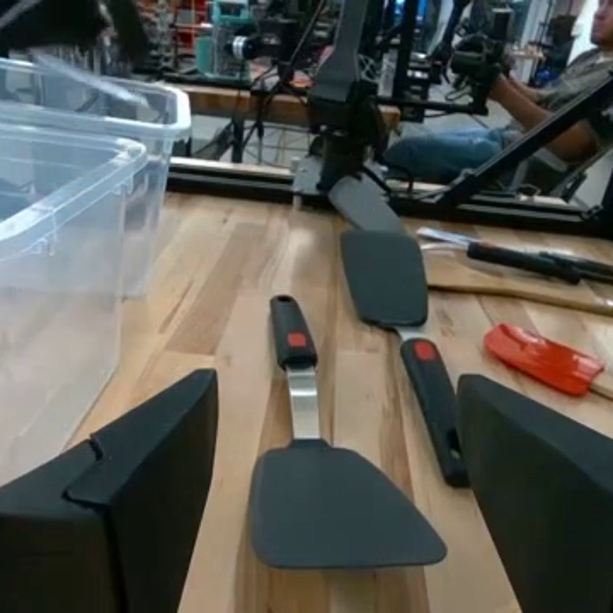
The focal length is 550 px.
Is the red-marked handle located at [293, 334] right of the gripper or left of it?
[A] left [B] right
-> A
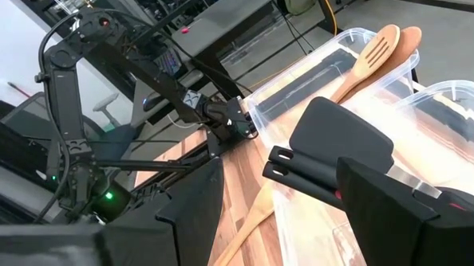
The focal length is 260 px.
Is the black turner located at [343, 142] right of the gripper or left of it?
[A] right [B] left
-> A
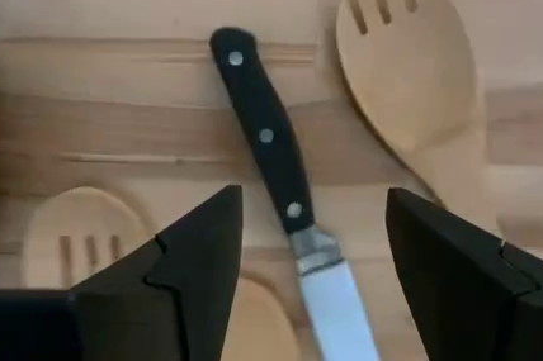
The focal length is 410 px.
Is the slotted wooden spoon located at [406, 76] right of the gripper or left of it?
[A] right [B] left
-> A
